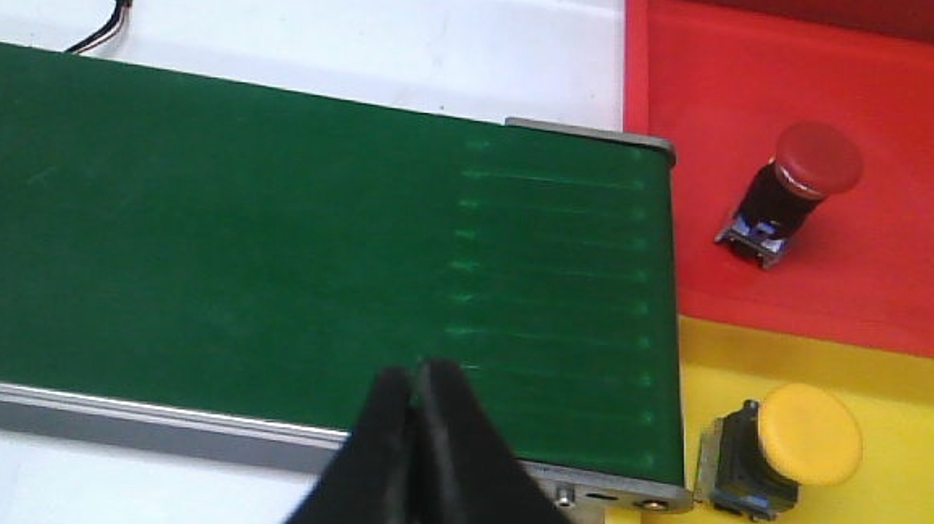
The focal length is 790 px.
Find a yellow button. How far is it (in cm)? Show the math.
Pixel: (810, 434)
Edge pixels: (758, 434), (860, 434)
Apparent size = 860 - 758 = 102 px
Actual size ≈ 3.7 cm
Depth = focal length · actual size / apparent size = 790 · 3.7 / 102 = 28.7 cm
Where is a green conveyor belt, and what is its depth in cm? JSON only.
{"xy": [125, 229], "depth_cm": 31.5}
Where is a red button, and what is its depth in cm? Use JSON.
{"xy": [817, 155], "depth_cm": 35.8}
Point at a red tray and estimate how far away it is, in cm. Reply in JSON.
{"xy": [752, 42], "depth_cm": 49.5}
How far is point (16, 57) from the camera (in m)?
0.350
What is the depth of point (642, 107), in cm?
41.9
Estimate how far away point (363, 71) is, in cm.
45.5
